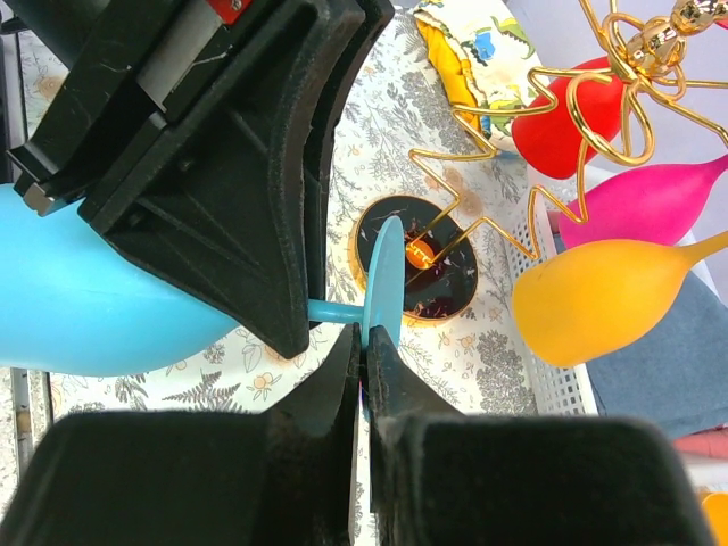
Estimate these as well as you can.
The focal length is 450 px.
Report the depth difference of the point at [605, 400] with respect to the point at [652, 256]. (Unit: m) Answer in a sentence.
=> The point at [605, 400] is farther by 0.170 m.
Report the depth difference of the point at [266, 385] with respect to the point at [89, 272]. (Unit: m) Answer in a sentence.
=> The point at [266, 385] is farther by 0.238 m.
Report the depth difference of the point at [572, 331] with respect to the point at [288, 207]. (Unit: m) Answer in a sentence.
=> The point at [572, 331] is farther by 0.182 m.
Tell me how far it is between the point at [288, 207] and the point at [266, 385]. (Unit: m) Answer in a sentence.
=> They're about 0.293 m apart.
